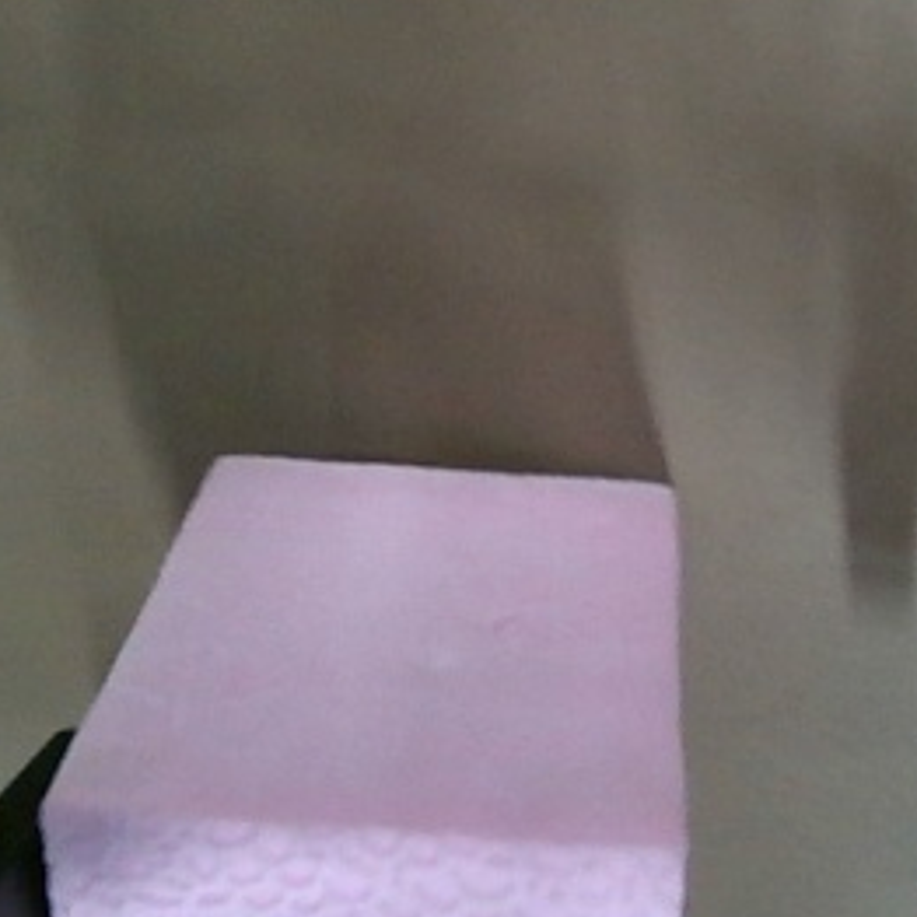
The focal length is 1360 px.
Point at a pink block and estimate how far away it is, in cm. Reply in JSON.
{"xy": [369, 799], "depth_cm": 12.2}
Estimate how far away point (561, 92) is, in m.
0.16
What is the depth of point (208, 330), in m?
0.18
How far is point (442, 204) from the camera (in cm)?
16.5
